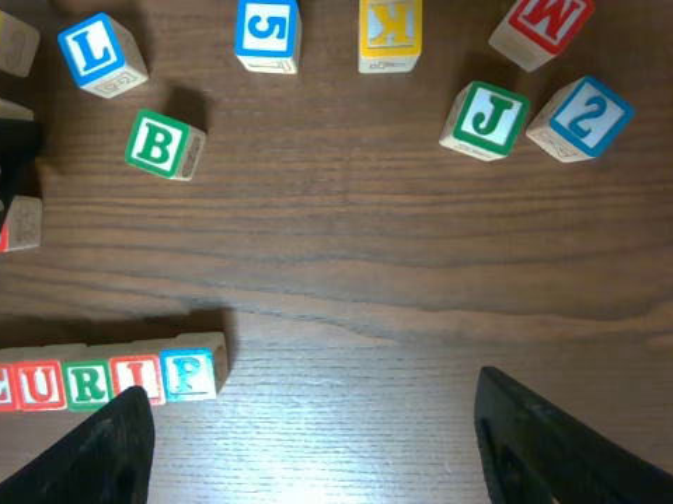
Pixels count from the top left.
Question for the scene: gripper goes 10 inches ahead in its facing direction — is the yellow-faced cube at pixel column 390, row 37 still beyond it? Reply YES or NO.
NO
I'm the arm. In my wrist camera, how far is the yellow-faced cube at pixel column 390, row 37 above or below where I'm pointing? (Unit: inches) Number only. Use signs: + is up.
+2.9
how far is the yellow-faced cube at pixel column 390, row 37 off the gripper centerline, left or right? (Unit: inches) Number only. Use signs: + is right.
+1.7
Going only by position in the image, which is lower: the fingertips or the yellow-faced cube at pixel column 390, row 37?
the fingertips
